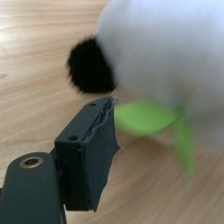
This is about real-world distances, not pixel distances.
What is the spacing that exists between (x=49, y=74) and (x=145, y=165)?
0.369 ft

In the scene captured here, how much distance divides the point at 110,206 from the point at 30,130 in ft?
0.253

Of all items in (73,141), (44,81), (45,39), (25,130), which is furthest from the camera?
(45,39)

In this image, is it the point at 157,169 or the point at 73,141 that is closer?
the point at 73,141

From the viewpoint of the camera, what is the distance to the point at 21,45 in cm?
23.5

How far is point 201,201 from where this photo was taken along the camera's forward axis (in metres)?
0.183

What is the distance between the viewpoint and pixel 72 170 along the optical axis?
73 mm

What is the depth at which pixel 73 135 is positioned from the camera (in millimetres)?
75

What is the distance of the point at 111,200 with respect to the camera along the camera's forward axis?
16.8 cm

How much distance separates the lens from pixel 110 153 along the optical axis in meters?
0.093

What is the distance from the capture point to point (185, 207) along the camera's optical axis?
0.177 m

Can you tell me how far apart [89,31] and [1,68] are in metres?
0.106

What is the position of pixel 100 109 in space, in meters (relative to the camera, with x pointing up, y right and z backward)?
(0.001, -0.004, -0.092)

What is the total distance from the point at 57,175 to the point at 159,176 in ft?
0.439

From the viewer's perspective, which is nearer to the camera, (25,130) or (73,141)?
(73,141)

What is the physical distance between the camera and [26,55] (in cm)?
22.9

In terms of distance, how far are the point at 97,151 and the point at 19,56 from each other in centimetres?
17.4

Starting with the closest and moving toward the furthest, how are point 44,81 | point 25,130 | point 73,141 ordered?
point 73,141, point 25,130, point 44,81

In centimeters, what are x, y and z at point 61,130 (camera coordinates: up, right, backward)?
(-1.4, -3.7, -19.2)

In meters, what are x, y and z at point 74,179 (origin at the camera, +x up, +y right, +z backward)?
(-0.020, -0.010, -0.074)

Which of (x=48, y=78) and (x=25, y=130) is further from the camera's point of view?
(x=48, y=78)

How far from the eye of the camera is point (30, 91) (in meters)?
0.207

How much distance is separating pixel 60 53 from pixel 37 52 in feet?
0.063
